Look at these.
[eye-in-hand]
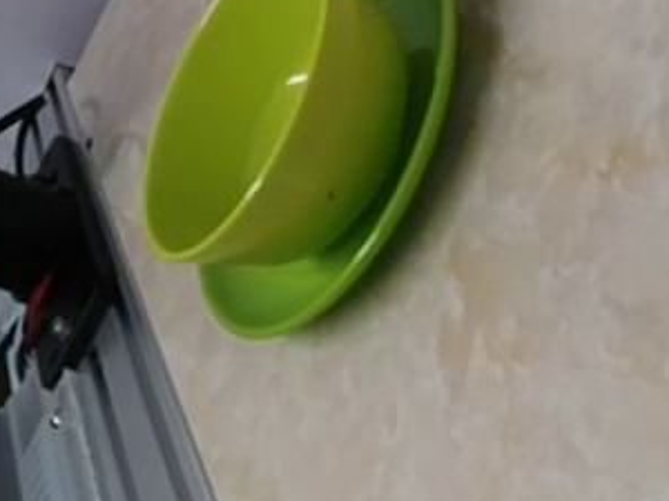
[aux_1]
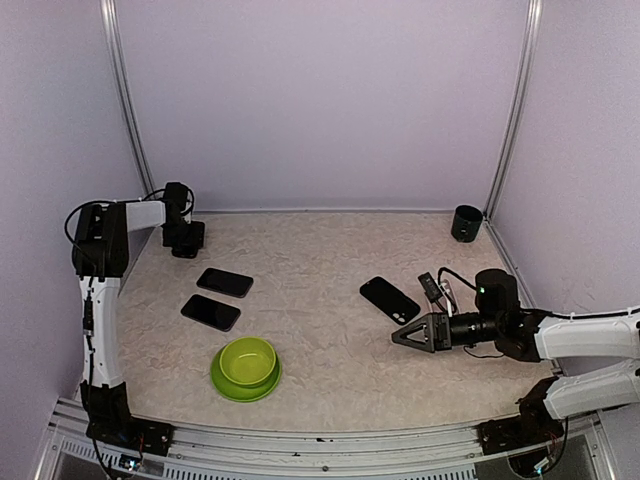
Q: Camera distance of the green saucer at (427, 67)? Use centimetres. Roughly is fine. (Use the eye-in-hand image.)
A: 36
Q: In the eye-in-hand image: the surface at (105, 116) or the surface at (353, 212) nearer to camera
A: surface at (353, 212)
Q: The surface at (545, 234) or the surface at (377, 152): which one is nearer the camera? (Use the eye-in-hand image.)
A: surface at (545, 234)
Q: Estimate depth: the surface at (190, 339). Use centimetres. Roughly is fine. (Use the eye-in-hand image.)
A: 46
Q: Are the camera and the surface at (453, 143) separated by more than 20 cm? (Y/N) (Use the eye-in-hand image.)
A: Y.
